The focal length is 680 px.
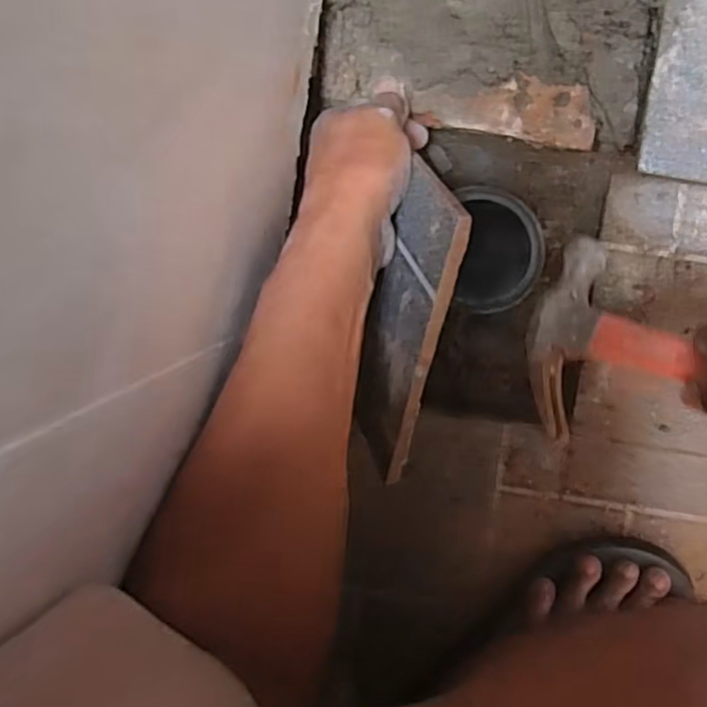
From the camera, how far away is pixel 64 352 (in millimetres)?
247

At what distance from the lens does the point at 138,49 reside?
0.247 meters

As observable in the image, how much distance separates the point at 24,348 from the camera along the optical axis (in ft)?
0.743

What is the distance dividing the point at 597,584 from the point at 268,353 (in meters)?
0.328

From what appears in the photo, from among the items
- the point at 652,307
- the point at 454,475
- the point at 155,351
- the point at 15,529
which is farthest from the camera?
the point at 454,475

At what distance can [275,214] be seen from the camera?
40.2 cm

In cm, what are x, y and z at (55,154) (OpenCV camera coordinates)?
(-8.6, -6.2, 22.0)

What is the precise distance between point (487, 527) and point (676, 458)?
0.522 ft

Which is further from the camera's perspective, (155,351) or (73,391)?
(155,351)

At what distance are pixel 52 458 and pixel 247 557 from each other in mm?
103

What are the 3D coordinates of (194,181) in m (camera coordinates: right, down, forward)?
(-0.065, -0.077, 0.306)

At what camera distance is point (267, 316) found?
0.360 metres

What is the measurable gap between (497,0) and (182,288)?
267 mm

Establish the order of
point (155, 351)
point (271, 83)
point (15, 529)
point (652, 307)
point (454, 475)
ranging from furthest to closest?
point (454, 475)
point (652, 307)
point (271, 83)
point (155, 351)
point (15, 529)

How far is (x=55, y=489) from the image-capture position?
261 millimetres

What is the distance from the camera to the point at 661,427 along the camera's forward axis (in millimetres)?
503

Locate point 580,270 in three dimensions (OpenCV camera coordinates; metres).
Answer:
(0.153, -0.057, 0.431)

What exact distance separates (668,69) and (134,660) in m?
0.395

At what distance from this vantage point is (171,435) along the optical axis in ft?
1.104

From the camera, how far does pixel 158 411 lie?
0.319 meters

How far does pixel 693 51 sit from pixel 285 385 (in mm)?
310

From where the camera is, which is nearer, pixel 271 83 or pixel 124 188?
pixel 124 188
